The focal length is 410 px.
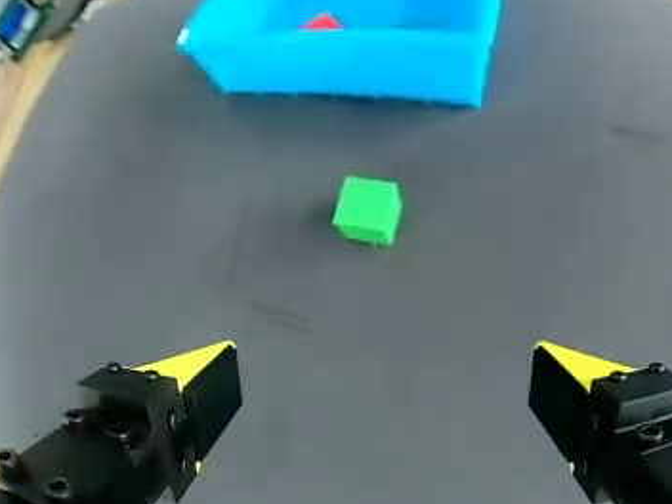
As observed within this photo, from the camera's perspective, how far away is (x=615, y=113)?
0.719 feet

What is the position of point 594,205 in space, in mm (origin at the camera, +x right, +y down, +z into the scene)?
(158, -26, 211)

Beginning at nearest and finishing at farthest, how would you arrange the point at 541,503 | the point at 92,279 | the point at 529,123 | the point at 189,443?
the point at 189,443 < the point at 541,503 < the point at 529,123 < the point at 92,279

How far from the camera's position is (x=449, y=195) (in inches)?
9.56

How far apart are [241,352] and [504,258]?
0.580 ft

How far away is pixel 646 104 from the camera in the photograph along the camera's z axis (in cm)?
21.2

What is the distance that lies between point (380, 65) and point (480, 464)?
24.9cm

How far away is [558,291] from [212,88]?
31.8 centimetres

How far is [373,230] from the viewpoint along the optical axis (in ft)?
0.733

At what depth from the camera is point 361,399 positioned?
0.227m

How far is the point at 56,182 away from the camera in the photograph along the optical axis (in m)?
0.370

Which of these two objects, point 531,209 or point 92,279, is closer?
point 531,209

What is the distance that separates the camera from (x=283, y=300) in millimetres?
258

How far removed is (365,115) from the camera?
0.908 feet

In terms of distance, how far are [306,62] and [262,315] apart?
170mm

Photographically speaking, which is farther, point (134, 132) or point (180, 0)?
point (180, 0)

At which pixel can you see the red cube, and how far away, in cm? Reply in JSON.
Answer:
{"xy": [319, 18], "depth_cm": 27.6}

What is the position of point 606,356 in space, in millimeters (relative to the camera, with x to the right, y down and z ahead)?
(150, 64, 189)
